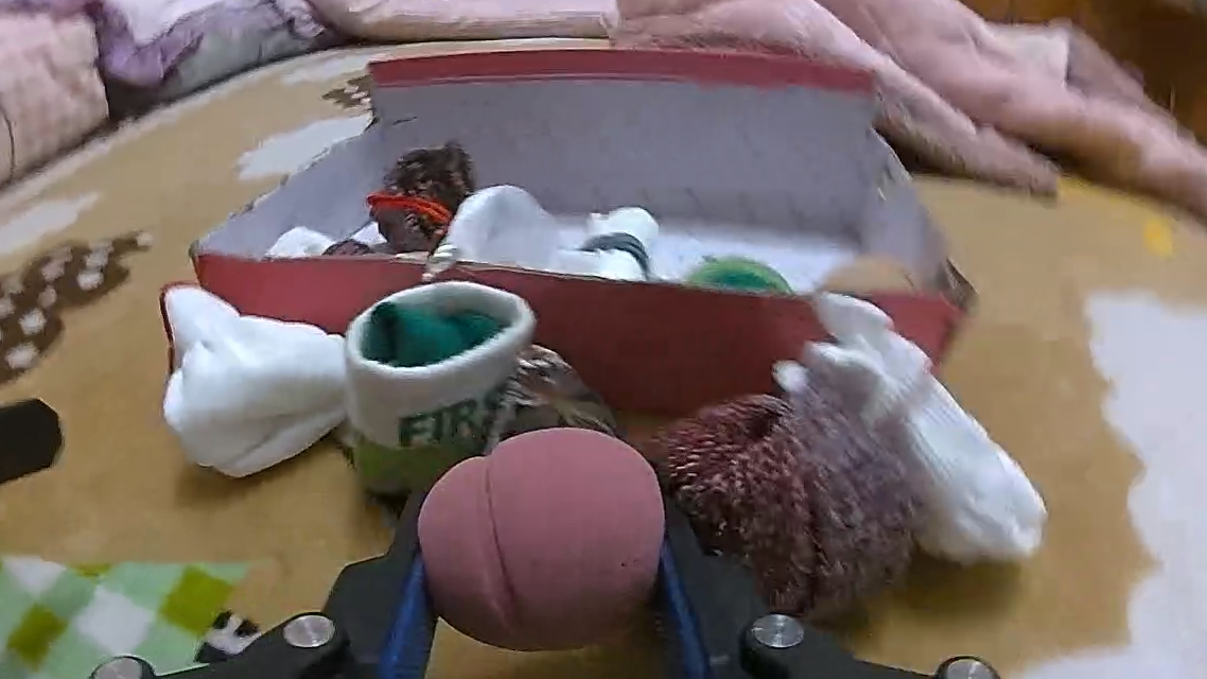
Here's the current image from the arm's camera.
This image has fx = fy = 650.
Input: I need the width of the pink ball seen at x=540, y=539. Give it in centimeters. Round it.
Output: It measures about 4 centimeters.
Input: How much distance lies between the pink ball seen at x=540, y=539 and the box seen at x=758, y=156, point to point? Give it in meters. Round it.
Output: Looks like 0.27 meters.
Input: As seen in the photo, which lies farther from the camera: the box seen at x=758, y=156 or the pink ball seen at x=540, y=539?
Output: It would be the box.
